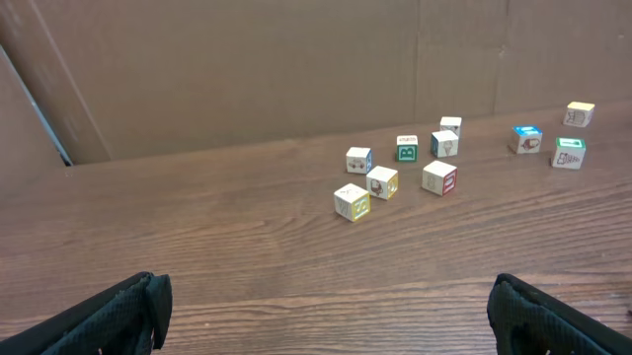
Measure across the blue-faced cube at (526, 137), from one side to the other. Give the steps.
Actual size ≈ 3.7 cm
Edges: (526, 126), (526, 152)
Size in pixels = 152 − 126 = 26 px
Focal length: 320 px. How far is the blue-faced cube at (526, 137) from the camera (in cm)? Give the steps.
Depth = focal length × actual size / size in pixels = 320 × 3.7 / 26 = 45.5 cm
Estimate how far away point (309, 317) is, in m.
0.278
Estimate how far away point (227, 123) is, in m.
0.635
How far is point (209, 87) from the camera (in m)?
0.599
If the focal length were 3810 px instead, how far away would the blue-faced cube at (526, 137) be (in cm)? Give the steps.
Depth = focal length × actual size / size in pixels = 3810 × 3.7 / 26 = 542.2 cm
